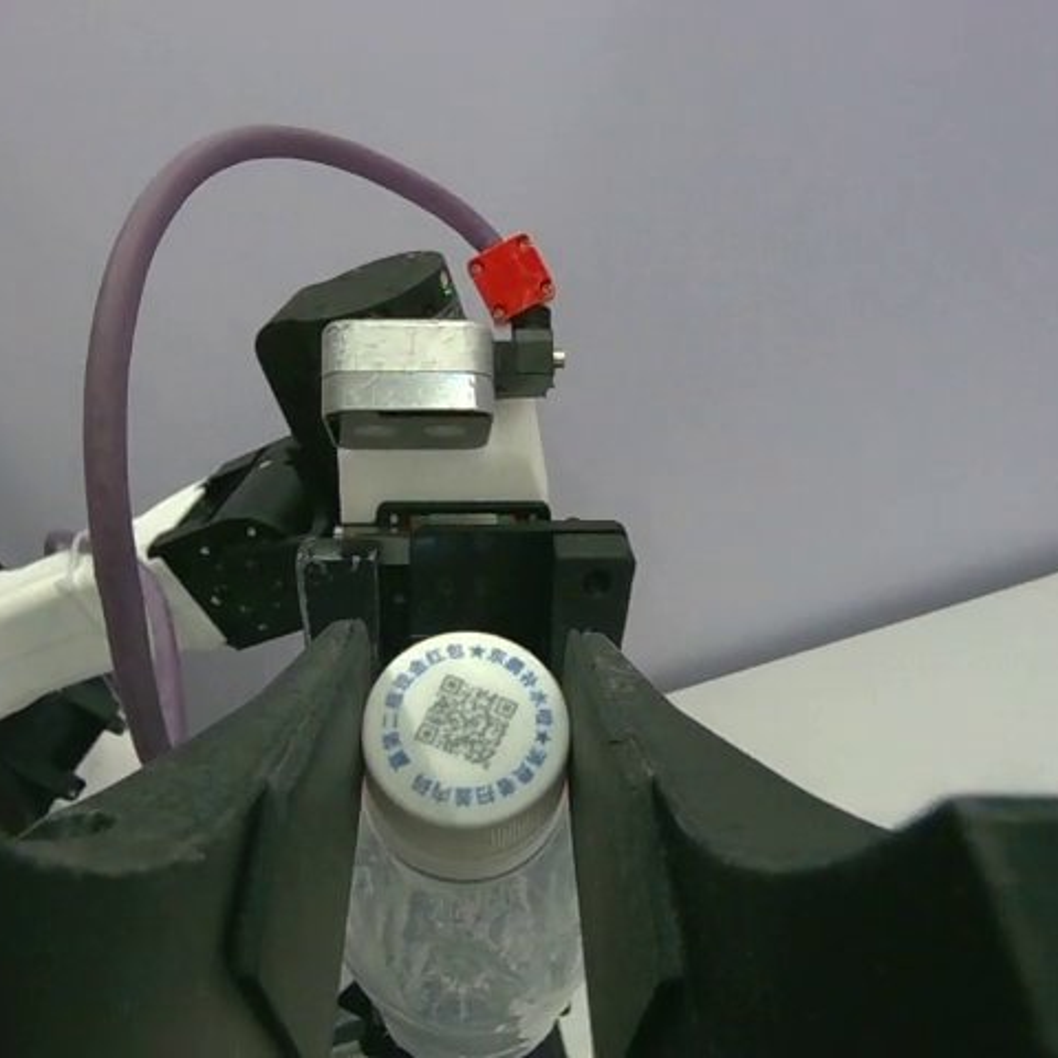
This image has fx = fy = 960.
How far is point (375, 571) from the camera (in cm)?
25.5
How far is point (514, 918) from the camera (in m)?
0.146
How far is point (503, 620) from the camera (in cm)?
27.3
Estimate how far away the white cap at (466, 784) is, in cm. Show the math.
Actual span ≈ 3.3 cm
Edge pixels: (466, 633), (466, 878)
Span in pixels = 878 − 633 = 245 px
Depth = focal length × actual span / span in pixels = 960 × 3.3 / 245 = 12.9 cm
